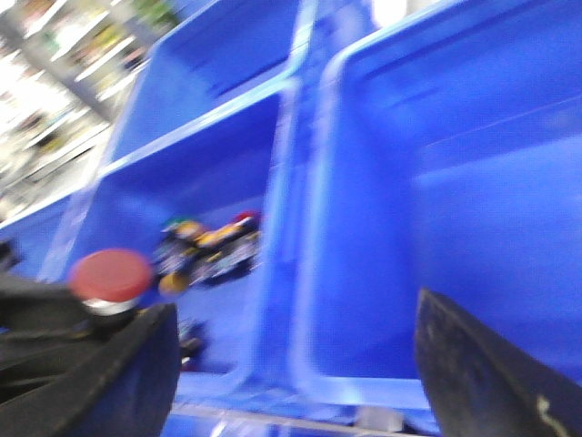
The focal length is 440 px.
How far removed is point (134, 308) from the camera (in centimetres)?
23.4

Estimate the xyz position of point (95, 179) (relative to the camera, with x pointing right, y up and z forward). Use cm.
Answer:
(-31.5, 4.7, 71.2)

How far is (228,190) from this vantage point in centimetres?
67.4

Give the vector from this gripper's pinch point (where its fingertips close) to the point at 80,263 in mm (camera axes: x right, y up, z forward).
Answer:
(-111, 4, 113)

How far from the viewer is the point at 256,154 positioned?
58.8 centimetres

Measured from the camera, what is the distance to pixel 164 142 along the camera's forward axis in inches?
24.32

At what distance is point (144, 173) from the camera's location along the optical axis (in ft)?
2.200

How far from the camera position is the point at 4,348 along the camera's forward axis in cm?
22.7

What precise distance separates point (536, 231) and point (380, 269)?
13.7 cm

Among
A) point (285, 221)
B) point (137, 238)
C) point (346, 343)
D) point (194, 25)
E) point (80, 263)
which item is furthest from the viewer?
point (194, 25)

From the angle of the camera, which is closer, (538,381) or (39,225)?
(538,381)

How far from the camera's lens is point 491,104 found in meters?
0.451

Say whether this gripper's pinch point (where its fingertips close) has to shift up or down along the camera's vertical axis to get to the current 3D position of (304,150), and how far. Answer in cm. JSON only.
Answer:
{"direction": "up", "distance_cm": 8.8}

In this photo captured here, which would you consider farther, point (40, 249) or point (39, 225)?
point (40, 249)

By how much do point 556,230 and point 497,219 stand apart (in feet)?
0.163

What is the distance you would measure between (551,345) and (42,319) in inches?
13.53

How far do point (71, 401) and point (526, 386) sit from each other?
73 millimetres

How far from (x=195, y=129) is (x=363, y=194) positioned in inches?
10.83

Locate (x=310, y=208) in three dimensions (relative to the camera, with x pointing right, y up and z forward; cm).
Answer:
(1.2, 0.0, 34.8)

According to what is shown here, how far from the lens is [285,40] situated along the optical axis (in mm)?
797

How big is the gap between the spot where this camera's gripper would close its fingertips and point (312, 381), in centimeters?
18.1

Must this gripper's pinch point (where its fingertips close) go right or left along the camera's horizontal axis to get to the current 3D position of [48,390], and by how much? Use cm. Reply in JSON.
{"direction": "left", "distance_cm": 4.3}

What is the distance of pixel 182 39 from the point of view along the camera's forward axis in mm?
834

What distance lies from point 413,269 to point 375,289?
0.077 metres

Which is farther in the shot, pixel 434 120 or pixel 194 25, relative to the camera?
pixel 194 25

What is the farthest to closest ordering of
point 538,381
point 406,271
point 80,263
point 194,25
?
point 194,25, point 406,271, point 80,263, point 538,381

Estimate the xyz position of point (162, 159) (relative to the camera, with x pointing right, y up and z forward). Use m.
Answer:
(-0.188, 0.070, 0.635)
